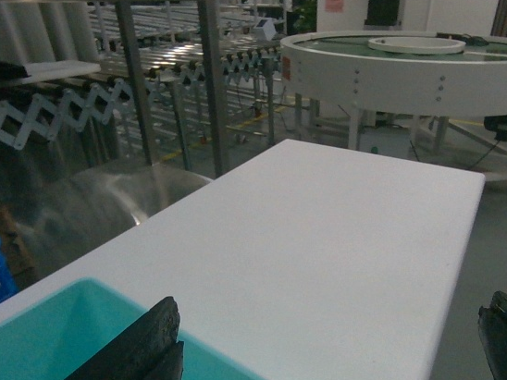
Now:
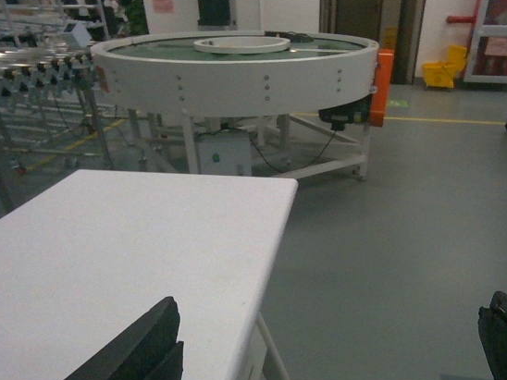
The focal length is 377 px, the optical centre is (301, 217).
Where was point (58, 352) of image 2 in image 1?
[300, 267]
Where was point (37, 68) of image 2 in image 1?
[237, 56]
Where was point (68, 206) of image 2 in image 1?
[284, 166]
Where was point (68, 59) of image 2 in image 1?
[259, 50]
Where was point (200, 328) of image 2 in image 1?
[411, 276]
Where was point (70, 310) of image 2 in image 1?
[302, 240]
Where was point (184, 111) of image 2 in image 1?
[355, 103]
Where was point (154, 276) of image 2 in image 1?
[364, 230]
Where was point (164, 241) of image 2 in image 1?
[367, 205]
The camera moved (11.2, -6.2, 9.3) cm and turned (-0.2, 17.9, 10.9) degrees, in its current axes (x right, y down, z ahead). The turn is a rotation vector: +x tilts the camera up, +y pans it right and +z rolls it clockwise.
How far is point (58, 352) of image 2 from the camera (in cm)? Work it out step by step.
Match in image 1: (300, 267)
Lens distortion: small
Corrected for the turn = (300, 267) rotated by (0.2, -17.9, -10.9) degrees = (189, 279)
Shift in x = 189 - 58 = 131 px
Pixels from centre = 189 - 301 = -112 px
Depth = (focal length · move right - pixels from centre · move ahead) / shift = (377 · 11.2 - (-112) · 9.3) / 131 = (4222.4 - (-1041.6)) / 131 = 5264 / 131 = 40.2 cm
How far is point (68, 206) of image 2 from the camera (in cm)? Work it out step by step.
Match in image 1: (284, 166)
Lens distortion: small
Corrected for the turn = (284, 166) rotated by (0.2, -17.9, -10.9) degrees = (150, 177)
Shift in x = 150 - 68 = 82 px
Pixels from centre = 150 - 301 = -151 px
Depth = (focal length · move right - pixels from centre · move ahead) / shift = (377 · 11.2 - (-151) · 9.3) / 82 = (4222.4 - (-1404.3)) / 82 = 5626.7 / 82 = 68.6 cm
